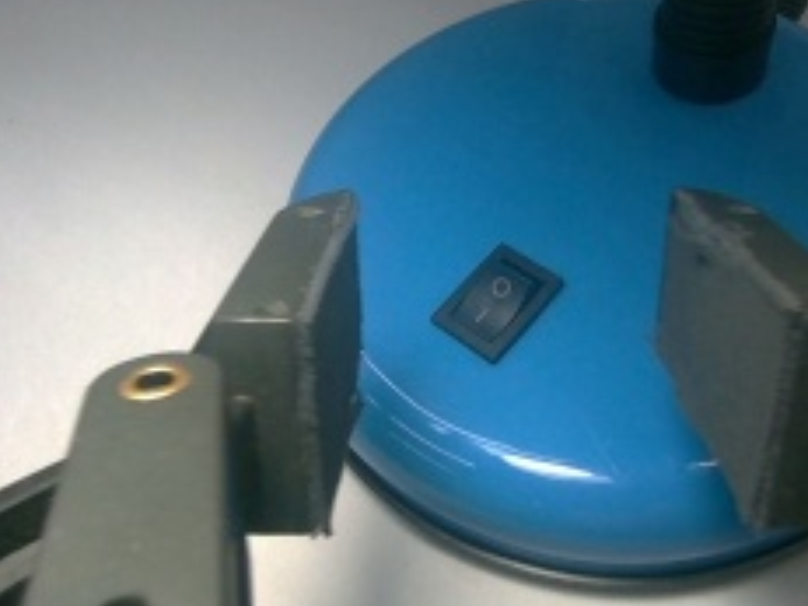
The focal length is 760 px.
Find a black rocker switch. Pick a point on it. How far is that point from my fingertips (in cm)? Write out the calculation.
Where the fingertips would meet: pixel (517, 303), depth ≈ 11.2 cm
Black rocker switch: pixel (487, 317), depth ≈ 13.8 cm
Ahead = object depth - fingertip depth = 13.8 - 11.2 = 2.6 cm
Right of the fingertips ≈ -0.3 cm
Down from the fingertips ≈ 0.4 cm
Total distance = sqrt(ahead^2 + right^2 + down^2) = sqrt(2.6^2 + (-0.3)^2 + 0.4^2) = 2.6 cm
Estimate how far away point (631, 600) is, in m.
0.13
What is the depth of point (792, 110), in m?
0.16
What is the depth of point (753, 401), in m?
0.08
